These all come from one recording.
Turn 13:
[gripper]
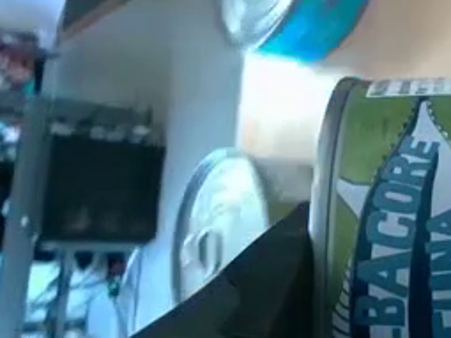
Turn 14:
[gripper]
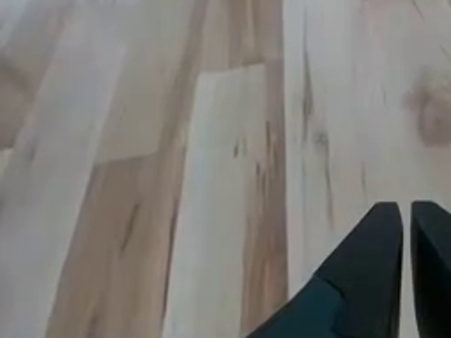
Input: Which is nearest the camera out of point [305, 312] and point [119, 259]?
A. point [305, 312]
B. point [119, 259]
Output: A.
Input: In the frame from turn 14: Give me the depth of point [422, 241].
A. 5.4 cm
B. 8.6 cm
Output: B.
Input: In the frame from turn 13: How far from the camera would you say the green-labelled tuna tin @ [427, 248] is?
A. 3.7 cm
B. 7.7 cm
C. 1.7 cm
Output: B.
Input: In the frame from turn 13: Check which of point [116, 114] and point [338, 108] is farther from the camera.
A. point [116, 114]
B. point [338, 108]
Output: A.
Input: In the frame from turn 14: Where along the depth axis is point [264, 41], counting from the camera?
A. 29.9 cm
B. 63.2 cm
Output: A.
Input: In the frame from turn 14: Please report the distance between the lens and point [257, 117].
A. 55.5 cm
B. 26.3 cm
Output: B.
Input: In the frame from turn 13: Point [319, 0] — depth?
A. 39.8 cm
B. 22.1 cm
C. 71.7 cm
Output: B.
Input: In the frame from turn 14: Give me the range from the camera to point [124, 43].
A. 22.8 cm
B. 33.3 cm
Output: B.
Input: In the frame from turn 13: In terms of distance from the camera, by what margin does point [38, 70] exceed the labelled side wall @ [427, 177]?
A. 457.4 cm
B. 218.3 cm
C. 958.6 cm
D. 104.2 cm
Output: A.
